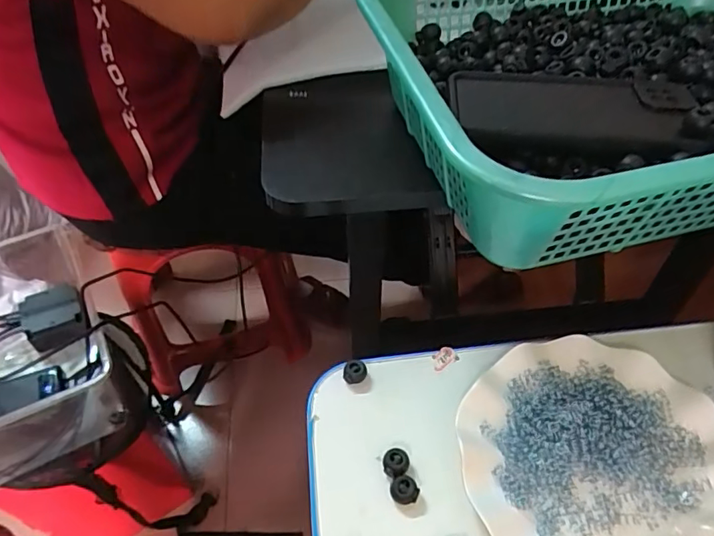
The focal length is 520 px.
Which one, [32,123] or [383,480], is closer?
[383,480]

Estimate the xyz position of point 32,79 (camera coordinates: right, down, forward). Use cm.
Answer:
(-36.4, -21.1, 60.1)

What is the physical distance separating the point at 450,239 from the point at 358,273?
0.570m

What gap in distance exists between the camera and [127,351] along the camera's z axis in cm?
97.4

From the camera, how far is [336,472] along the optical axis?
1.182 feet

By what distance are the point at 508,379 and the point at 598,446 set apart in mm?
73

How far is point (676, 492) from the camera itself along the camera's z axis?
0.340 meters

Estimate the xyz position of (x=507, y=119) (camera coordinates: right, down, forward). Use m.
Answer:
(0.092, -0.090, 0.317)

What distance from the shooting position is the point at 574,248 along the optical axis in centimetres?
33.1

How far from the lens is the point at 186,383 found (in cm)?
115.3

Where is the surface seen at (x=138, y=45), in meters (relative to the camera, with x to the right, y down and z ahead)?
(-0.261, -0.266, 0.637)

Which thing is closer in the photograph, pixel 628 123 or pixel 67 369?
pixel 628 123

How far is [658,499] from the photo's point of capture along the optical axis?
33.9 centimetres

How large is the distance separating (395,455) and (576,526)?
0.123m

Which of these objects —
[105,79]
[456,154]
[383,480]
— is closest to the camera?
[456,154]

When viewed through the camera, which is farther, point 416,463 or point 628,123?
point 416,463

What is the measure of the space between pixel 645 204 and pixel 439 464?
216mm

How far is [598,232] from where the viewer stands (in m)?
0.321

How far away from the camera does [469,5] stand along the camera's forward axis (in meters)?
0.470

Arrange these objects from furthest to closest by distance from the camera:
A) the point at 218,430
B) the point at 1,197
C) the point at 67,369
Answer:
the point at 1,197
the point at 218,430
the point at 67,369

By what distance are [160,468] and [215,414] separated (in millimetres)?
193

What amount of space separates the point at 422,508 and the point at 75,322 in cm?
63.2

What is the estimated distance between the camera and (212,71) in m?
0.682
